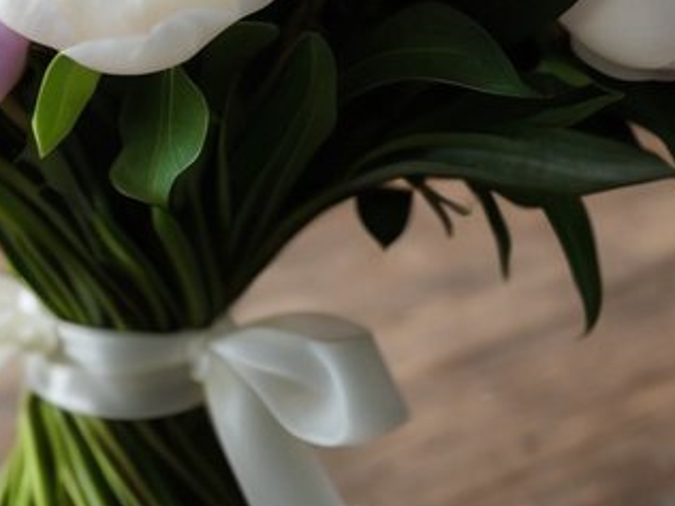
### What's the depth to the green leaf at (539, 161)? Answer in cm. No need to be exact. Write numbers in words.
One hundred eight centimetres.

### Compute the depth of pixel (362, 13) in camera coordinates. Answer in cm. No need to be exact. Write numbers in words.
One hundred nine centimetres.

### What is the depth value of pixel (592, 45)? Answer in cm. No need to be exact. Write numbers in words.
One hundred six centimetres.

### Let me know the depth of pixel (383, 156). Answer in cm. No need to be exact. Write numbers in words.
One hundred twelve centimetres.

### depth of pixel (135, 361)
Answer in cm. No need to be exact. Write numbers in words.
One hundred sixteen centimetres.

